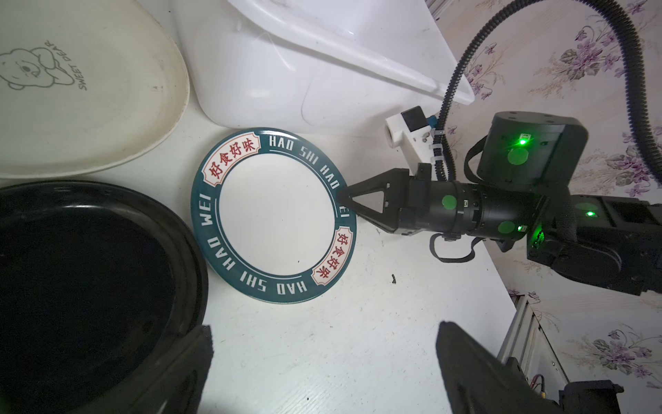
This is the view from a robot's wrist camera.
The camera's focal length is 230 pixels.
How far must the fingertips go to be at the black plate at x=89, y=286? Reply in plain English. Right now, the black plate at x=89, y=286 is 16.7 centimetres from the gripper tips.
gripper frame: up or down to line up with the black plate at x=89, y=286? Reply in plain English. For pointing at the black plate at x=89, y=286, the required vertical shift in the tool frame is down.
